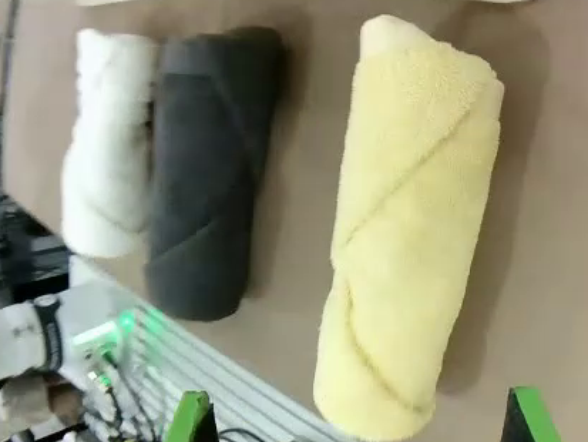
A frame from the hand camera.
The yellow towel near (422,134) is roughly 0.074 meters across.
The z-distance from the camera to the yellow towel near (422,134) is 0.232 meters.
